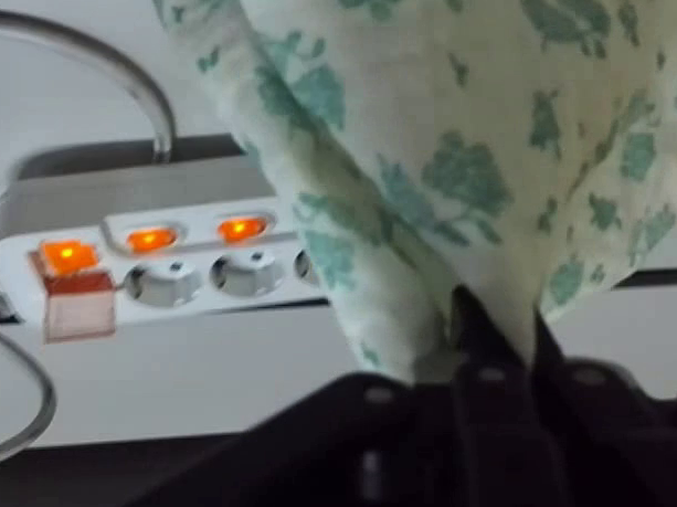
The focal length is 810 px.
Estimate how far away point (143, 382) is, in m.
0.55
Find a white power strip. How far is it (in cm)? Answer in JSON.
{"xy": [87, 210], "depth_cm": 37.2}
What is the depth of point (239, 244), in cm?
39.0
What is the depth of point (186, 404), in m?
0.58
